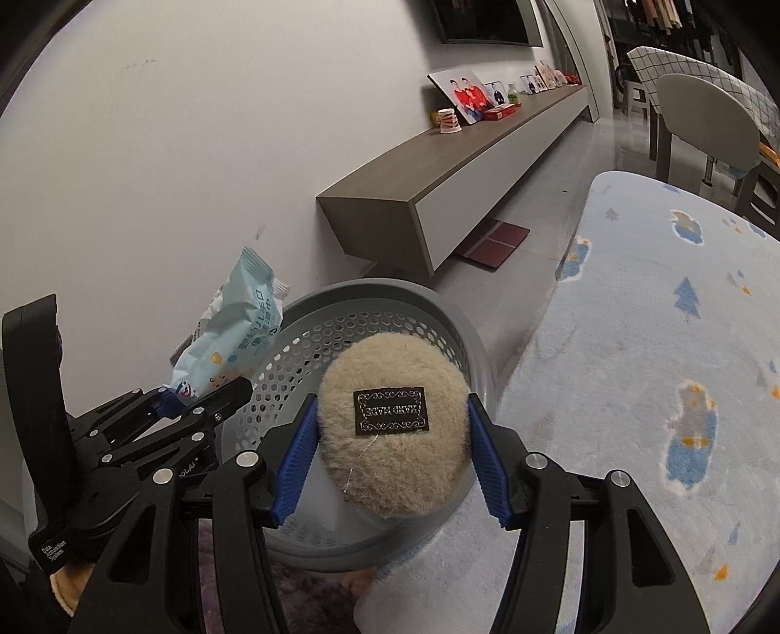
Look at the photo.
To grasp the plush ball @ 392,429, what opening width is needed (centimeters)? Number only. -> 5.5
